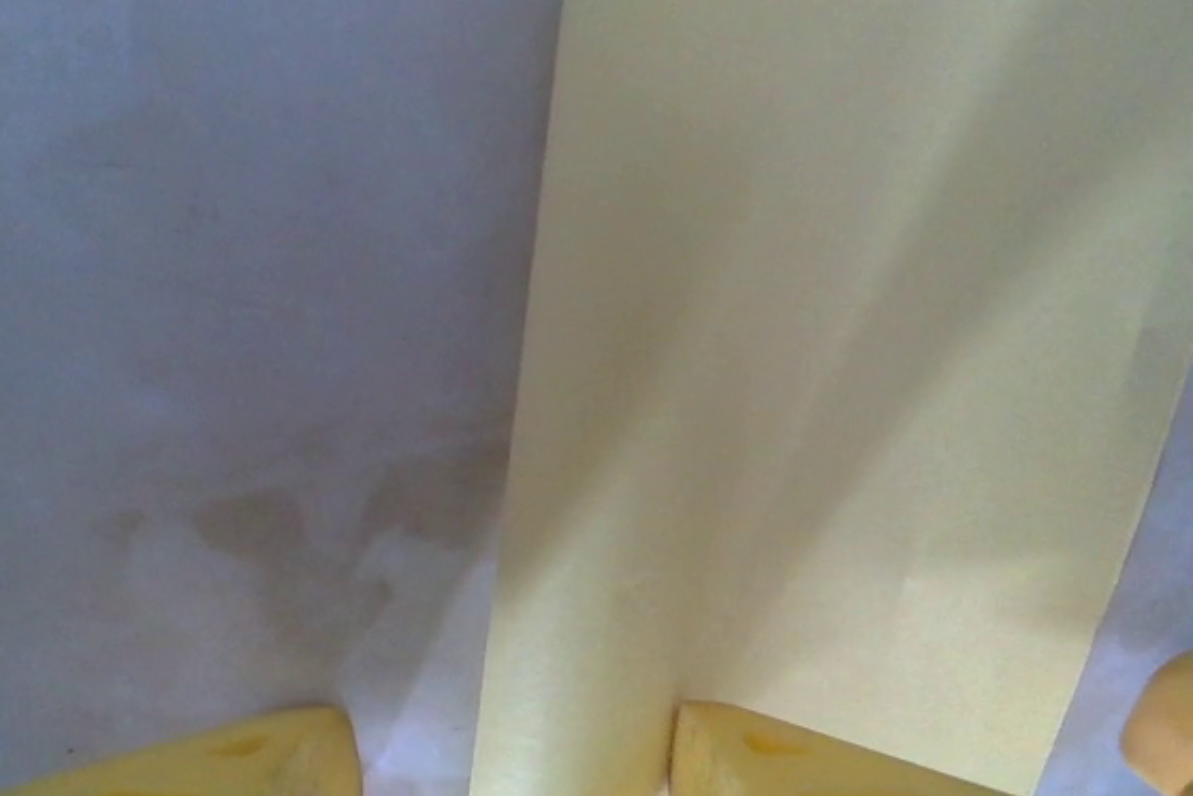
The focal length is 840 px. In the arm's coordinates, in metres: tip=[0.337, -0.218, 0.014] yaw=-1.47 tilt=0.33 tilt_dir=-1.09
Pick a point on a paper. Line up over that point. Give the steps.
Paper: at (863, 289)
Where the gripper would land: (498, 730)
Gap right in the picture ≈ 0.040 m
Gap up in the picture ≈ 0.049 m
Picture right, in the arm's axes = (cos(yaw), sin(yaw)) = (cos(-1.47), sin(-1.47)) = (0.101, -0.995)
Picture up, in the arm's axes = (-sin(yaw), cos(yaw)) = (0.995, 0.101)
Move = gap right * picture right + gap up * picture up = 0.040 * (0.101, -0.995) + 0.049 * (0.995, 0.101) = (0.053, -0.035) m
Target = tip + move = (0.337, -0.218) + (0.053, -0.035) = (0.390, -0.253) m
Length of the move = sqrt(0.053^2 + (-0.035)^2) = 0.064 m
Lined up to begin with (within 0.02 m)? 0.064 >= 0.02, so no
